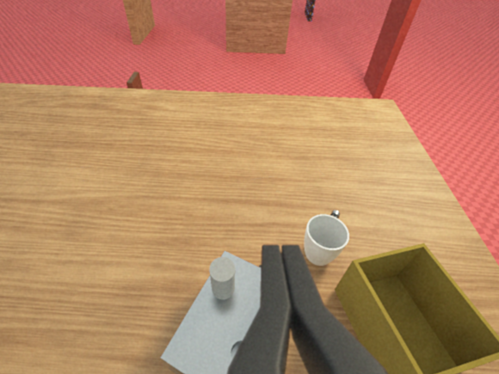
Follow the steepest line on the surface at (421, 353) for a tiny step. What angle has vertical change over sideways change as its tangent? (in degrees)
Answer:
approximately 0°
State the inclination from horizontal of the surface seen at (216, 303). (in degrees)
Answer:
approximately 1°
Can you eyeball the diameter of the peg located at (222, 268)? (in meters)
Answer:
approximately 0.024 meters
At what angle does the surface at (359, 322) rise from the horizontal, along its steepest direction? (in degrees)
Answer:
approximately 90°
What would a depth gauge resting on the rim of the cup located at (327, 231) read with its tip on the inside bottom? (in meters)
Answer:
approximately 0.051 meters
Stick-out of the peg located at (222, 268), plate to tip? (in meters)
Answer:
approximately 0.042 meters
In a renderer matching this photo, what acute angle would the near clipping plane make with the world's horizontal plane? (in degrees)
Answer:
approximately 42°
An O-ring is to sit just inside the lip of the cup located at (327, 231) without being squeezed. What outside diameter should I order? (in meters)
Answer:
approximately 0.046 meters
